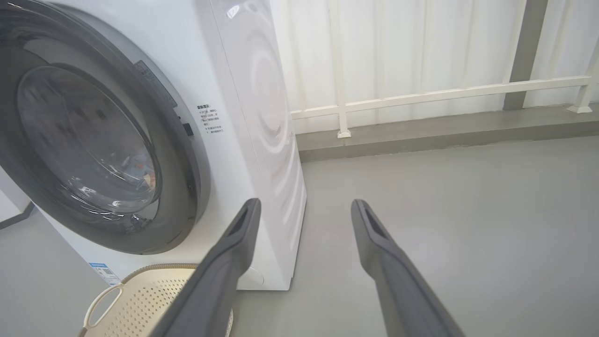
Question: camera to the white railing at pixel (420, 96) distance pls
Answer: Approx. 116.2 cm

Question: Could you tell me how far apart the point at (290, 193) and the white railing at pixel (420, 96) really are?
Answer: Approx. 93.8 cm

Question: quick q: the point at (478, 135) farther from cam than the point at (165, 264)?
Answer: Yep

